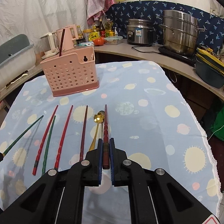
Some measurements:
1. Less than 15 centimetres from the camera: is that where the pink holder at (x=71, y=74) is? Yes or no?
No.
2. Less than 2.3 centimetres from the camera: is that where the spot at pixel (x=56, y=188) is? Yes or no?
No.
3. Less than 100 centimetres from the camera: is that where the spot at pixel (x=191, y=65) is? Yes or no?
Yes.
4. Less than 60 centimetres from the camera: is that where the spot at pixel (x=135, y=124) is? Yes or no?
Yes.
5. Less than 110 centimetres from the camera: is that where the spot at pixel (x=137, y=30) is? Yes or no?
Yes.
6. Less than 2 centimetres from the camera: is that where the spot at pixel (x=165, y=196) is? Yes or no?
No.
